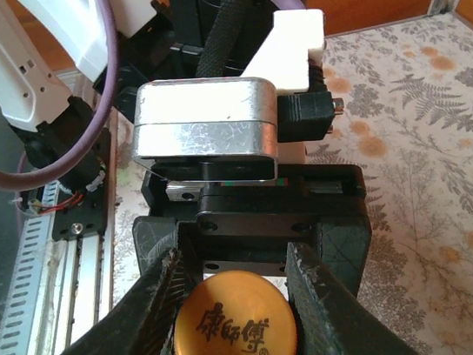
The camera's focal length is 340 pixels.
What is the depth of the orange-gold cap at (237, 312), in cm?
7.9
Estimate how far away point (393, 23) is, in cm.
71.1
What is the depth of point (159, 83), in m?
0.097
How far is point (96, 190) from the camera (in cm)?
48.9
